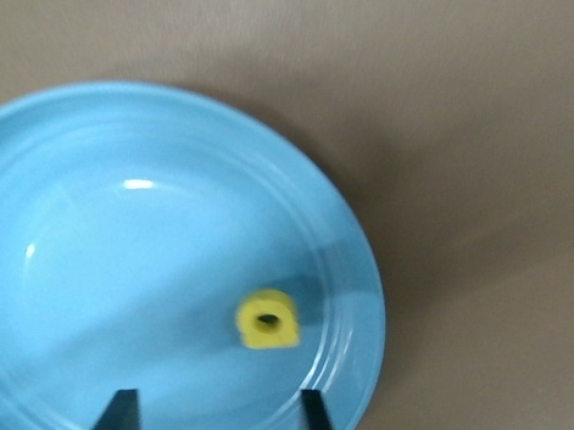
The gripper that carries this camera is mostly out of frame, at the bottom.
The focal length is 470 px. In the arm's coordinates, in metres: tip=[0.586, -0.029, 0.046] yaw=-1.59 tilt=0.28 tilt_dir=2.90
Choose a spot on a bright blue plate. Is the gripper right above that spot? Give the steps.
Bright blue plate: pixel (37, 253)
Spot straight below the gripper: (230, 338)
Error right in the picture ≈ -0.082 m
Error up in the picture ≈ 0.038 m
Picture right, in the arm's axes = (cos(yaw), sin(yaw)) = (cos(-1.59), sin(-1.59)) = (-0.019, -1.000)
Picture up, in the arm's axes = (-sin(yaw), cos(yaw)) = (1.000, -0.019)
Move = error right * picture right + error up * picture up = -0.082 * (-0.019, -1.000) + 0.038 * (1.000, -0.019) = (0.040, 0.081) m
Target = tip + move = (0.586, -0.029) + (0.040, 0.081) = (0.626, 0.052) m
Length of the move = sqrt(0.040^2 + 0.081^2) = 0.090 m
Lined up (within 0.02 m)? 0.090 >= 0.02, so no
